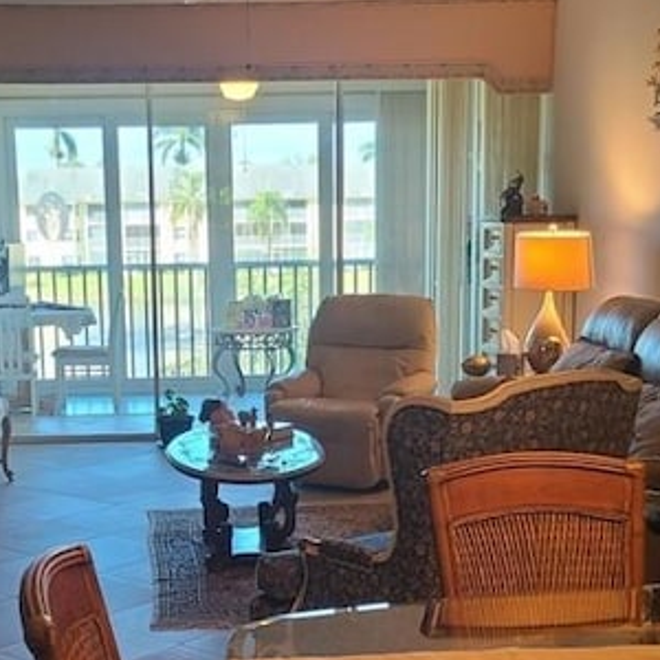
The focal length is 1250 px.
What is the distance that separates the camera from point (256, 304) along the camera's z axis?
8816 mm

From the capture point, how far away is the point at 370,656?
2.07 metres

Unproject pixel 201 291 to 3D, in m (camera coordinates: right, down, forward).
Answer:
(-0.91, -0.27, 8.90)

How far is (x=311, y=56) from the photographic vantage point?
24.7 feet

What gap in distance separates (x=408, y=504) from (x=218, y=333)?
5.70 meters

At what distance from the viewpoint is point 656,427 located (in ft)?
14.7

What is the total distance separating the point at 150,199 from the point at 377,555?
5.47m

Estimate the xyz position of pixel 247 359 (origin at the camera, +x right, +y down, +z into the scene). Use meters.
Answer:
(-0.59, 0.22, 9.02)

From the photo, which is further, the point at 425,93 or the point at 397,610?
the point at 425,93

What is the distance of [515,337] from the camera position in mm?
7676

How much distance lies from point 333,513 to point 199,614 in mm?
1542

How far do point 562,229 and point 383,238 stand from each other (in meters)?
2.01

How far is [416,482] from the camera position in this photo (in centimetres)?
326

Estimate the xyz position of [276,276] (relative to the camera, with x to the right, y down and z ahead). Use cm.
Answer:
(-39, -38, 898)

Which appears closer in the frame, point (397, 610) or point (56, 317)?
point (397, 610)

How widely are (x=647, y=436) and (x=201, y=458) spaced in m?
1.77

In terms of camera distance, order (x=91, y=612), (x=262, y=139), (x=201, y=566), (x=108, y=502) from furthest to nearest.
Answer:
(x=262, y=139), (x=108, y=502), (x=201, y=566), (x=91, y=612)

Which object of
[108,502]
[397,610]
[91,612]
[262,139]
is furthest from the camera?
[262,139]

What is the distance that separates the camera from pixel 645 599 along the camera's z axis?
7.83 ft

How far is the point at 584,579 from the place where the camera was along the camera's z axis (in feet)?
8.20

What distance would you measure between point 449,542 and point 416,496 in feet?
2.74

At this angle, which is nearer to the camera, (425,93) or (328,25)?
(328,25)

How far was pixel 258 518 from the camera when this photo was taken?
5422mm
